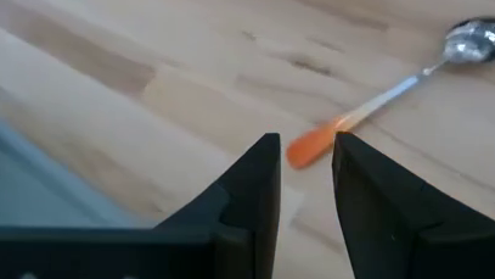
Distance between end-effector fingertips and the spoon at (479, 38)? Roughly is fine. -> approx. 20 centimeters
